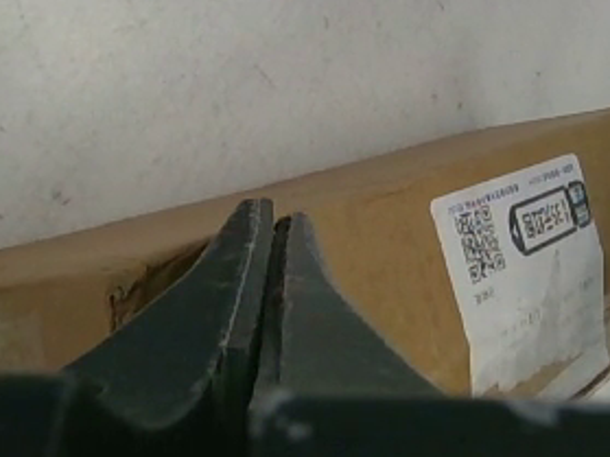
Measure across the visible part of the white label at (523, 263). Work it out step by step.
True size: about 4.8 cm
Opposite edges: (504, 176), (547, 366)
Size in pixels = sqrt((547 - 504)^2 + (366 - 176)^2) = 195 px
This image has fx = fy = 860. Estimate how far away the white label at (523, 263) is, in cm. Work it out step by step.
Distance from the camera = focal length * true size / size in pixels = 860 * 4.8 / 195 = 21.2 cm
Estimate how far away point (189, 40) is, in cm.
24.2
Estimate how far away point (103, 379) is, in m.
0.076
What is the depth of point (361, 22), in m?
0.301
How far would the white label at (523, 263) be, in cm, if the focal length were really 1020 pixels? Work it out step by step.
Distance from the camera = focal length * true size / size in pixels = 1020 * 4.8 / 195 = 25.1 cm
